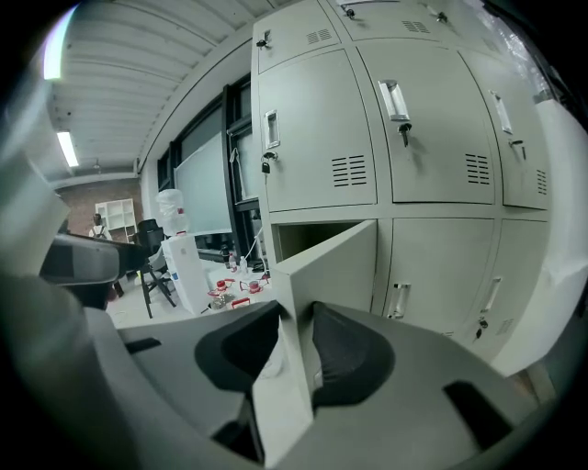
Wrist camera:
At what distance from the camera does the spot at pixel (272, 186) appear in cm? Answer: ~34.3 cm
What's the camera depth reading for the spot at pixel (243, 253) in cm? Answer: ~150.3 cm
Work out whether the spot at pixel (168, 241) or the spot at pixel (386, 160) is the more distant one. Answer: The spot at pixel (168, 241)
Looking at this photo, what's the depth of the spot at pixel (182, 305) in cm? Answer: ~138.5 cm
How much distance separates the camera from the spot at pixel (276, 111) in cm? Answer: ~28.7 cm
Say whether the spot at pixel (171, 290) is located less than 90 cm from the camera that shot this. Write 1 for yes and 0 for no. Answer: 0
